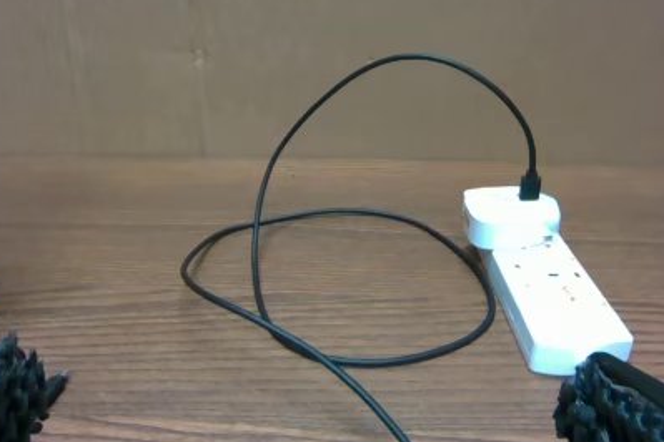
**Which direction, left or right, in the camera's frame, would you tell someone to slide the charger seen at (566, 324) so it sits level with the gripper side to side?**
left

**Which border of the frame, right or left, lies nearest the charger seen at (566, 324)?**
right

